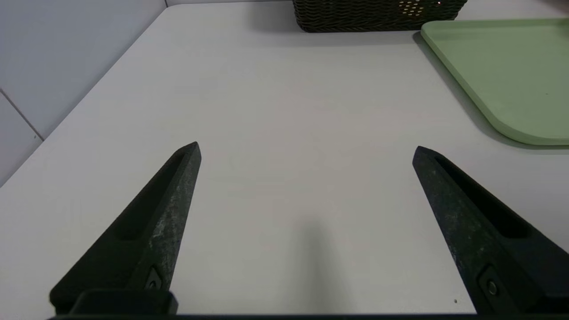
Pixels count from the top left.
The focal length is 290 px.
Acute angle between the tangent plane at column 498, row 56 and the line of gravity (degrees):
89°
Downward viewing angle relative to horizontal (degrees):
46°
